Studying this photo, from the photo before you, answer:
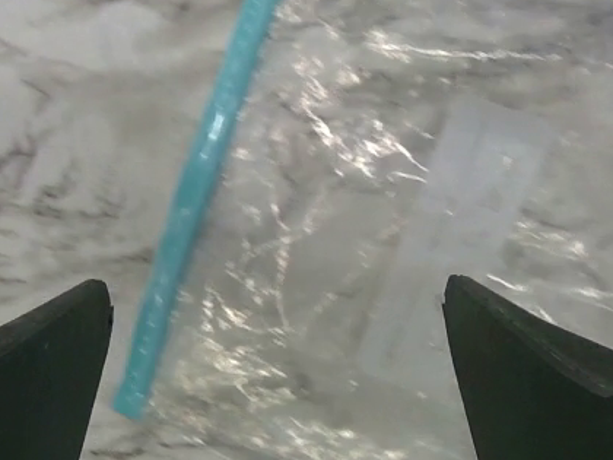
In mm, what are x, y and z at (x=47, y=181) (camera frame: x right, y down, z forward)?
(-131, -24, 285)

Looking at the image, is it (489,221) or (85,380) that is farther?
(489,221)

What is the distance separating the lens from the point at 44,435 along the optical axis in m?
0.11

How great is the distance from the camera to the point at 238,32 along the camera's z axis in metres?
0.25

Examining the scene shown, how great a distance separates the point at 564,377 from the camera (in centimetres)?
8.5

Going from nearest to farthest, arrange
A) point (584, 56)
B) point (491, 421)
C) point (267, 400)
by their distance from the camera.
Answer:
1. point (491, 421)
2. point (584, 56)
3. point (267, 400)

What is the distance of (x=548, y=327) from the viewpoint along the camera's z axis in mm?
107

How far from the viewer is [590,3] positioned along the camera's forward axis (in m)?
0.22

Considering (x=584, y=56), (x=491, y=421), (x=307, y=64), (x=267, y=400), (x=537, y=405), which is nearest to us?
(x=537, y=405)

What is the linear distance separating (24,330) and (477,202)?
0.604ft

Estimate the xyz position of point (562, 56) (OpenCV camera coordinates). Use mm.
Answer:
(102, -69, 226)

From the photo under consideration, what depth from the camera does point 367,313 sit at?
10.05 inches

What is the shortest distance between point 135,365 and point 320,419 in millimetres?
95

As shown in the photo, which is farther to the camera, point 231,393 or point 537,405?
point 231,393

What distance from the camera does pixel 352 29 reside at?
0.24 m

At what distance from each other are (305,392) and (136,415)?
89 mm

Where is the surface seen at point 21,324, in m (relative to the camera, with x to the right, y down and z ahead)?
(-0.056, 0.018, 0.110)

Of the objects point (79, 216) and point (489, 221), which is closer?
point (489, 221)

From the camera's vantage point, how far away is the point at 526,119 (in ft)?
0.76

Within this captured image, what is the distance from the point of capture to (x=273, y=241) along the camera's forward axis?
26.2 centimetres

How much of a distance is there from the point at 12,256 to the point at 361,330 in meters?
0.18

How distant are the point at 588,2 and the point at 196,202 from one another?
18.4cm

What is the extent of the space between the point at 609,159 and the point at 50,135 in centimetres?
25.5
